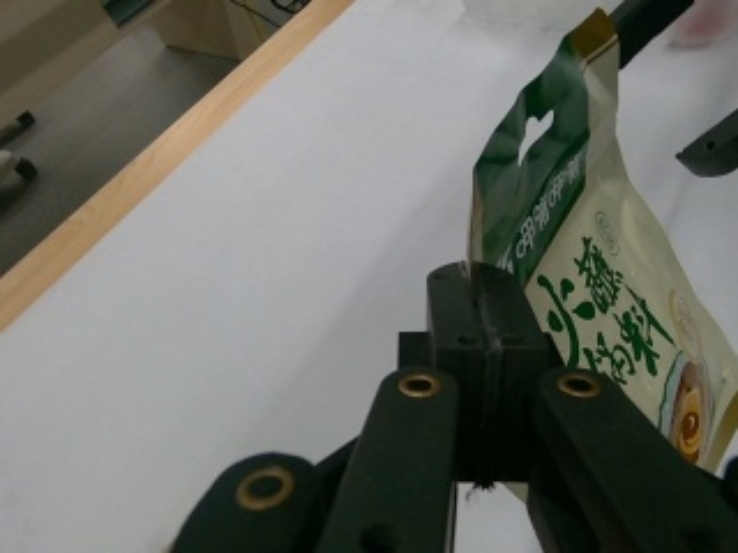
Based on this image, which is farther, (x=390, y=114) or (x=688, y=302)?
(x=390, y=114)

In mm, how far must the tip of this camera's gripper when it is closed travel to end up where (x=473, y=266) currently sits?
11

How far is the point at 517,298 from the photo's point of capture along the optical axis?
95 mm

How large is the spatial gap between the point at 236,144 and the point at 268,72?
132mm

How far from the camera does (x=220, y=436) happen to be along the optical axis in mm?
270

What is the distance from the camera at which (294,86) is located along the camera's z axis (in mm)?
444

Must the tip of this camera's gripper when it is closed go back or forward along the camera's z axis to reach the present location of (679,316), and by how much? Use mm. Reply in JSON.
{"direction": "forward", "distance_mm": 55}

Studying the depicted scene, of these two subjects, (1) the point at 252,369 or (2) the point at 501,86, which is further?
(2) the point at 501,86

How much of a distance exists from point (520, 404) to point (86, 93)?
220.1 cm

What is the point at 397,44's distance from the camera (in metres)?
0.440

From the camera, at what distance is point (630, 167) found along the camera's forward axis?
0.292 m

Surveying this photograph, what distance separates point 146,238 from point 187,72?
1643 mm

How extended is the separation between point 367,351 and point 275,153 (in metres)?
0.198

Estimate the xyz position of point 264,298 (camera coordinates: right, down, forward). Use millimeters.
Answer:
(-64, 13, 315)

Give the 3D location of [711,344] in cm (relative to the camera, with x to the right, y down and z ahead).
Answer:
(13.1, 2.6, 18.0)

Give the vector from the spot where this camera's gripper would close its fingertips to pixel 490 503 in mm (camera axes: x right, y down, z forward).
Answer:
(32, 91, 100)

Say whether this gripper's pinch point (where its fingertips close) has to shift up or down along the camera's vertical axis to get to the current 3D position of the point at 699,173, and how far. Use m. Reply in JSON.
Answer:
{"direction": "up", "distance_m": 0.045}

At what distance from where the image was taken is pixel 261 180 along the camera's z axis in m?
0.381

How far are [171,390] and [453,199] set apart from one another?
0.665ft

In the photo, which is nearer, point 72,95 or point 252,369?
point 252,369

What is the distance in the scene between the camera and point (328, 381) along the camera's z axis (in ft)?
0.884

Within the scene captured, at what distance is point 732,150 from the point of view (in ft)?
0.533

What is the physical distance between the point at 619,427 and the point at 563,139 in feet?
0.319

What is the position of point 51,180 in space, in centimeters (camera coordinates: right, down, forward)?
(-96.8, -29.4, 162.3)

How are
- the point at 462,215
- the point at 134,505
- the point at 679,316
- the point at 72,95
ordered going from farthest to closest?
the point at 72,95, the point at 462,215, the point at 134,505, the point at 679,316

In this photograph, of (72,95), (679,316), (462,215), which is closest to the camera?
(679,316)

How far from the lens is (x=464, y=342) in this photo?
8.3 centimetres
